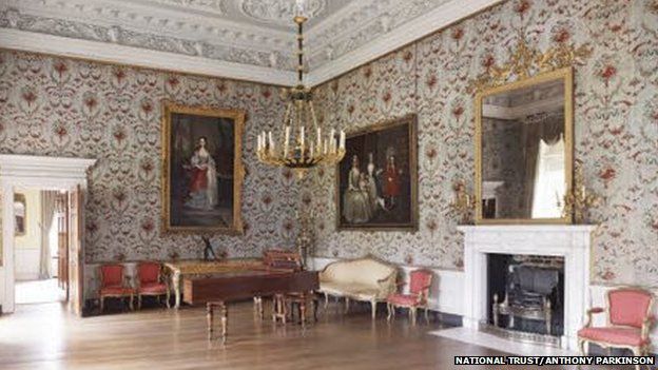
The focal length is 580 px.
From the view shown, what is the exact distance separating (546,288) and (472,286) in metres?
1.17

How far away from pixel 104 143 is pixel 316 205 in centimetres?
452

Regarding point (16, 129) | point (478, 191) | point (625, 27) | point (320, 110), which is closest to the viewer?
point (625, 27)

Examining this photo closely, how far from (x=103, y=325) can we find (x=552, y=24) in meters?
7.80

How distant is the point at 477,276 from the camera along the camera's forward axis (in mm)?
8391

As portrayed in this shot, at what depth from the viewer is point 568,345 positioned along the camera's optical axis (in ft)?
22.9

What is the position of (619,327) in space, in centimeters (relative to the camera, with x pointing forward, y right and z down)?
(635, 320, 157)

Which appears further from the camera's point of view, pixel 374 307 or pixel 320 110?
pixel 320 110

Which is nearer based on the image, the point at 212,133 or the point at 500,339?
the point at 500,339

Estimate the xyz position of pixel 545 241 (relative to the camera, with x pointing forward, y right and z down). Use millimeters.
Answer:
(7352, 2761, 726)

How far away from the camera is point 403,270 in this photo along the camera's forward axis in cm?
1000

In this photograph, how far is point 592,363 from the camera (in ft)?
21.2

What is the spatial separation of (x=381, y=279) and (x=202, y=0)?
589 cm

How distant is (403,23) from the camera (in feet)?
32.7

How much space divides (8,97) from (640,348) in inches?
408

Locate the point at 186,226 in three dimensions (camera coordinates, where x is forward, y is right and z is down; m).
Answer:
(11.69, -2.89, 0.83)

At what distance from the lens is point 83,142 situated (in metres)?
10.8

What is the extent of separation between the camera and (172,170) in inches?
458

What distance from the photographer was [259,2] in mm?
10312

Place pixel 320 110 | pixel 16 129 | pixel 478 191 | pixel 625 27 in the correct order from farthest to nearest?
pixel 320 110 → pixel 16 129 → pixel 478 191 → pixel 625 27

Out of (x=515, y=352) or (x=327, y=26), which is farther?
(x=327, y=26)

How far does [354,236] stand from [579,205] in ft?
16.7

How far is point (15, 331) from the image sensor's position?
8.41 m
